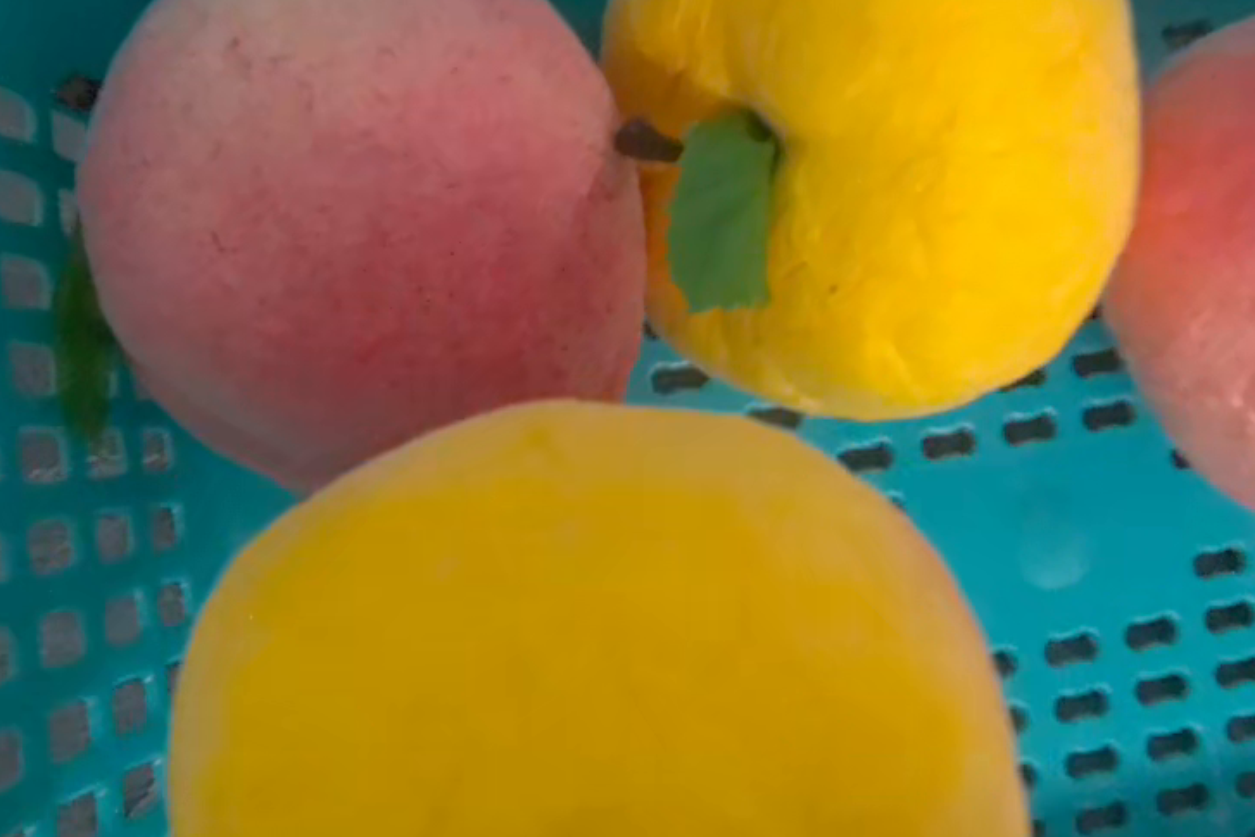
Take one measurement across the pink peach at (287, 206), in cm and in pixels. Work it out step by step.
True span ≈ 6.3 cm
Edge pixels: (88, 265), (613, 111)
Apparent span = √((613 − 88)² + (265 − 111)²) = 547 px
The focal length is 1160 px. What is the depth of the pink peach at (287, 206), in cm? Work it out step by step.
Distance = focal length × true span ÷ apparent span = 1160 × 6.3 ÷ 547 = 13.4 cm
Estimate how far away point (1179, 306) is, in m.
0.16
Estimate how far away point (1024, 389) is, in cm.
20.6
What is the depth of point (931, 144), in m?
0.14
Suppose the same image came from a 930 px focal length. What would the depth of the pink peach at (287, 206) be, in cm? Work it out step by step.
Distance = focal length × true span ÷ apparent span = 930 × 6.3 ÷ 547 = 10.7 cm
